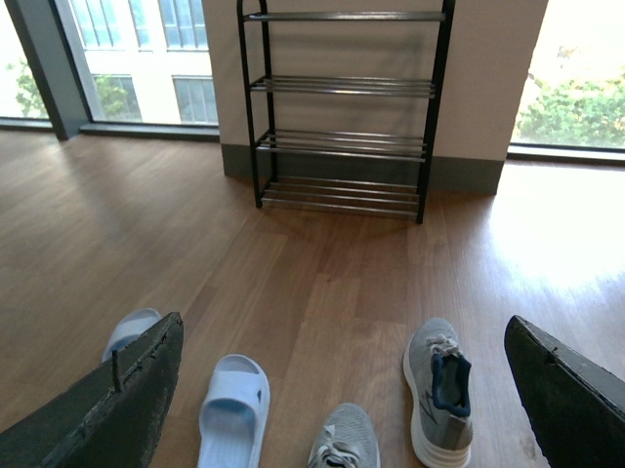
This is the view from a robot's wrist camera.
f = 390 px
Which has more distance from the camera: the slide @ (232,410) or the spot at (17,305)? spot at (17,305)
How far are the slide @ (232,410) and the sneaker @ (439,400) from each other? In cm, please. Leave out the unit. 30.0
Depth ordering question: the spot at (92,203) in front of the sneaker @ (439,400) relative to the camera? no
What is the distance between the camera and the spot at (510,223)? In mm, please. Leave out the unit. 1102
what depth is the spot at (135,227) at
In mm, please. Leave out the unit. 1106
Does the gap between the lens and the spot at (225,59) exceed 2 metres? no
